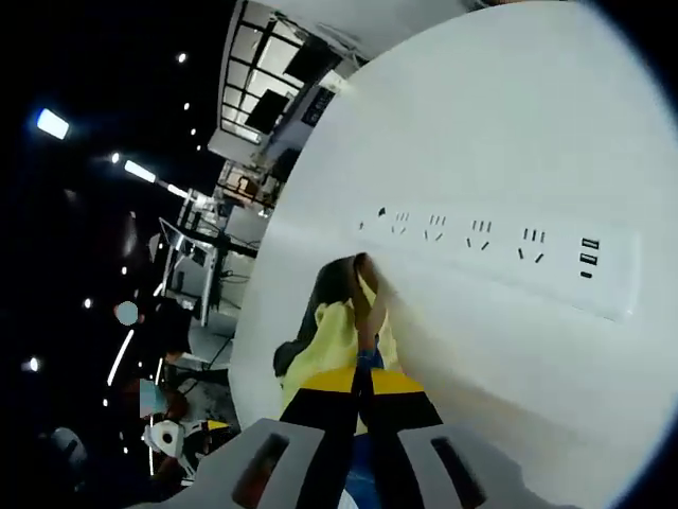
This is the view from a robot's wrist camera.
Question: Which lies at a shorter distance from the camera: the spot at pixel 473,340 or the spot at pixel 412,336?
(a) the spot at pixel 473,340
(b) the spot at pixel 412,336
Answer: a

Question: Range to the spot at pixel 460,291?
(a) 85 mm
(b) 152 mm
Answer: b

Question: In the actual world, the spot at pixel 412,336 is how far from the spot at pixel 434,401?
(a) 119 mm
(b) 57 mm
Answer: b

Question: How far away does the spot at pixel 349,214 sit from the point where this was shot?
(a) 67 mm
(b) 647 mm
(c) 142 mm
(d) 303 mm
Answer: d

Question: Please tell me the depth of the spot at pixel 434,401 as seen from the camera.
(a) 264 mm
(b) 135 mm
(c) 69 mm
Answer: b

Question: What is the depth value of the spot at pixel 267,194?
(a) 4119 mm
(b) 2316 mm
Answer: a

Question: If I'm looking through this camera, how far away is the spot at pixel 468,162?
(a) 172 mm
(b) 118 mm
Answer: a

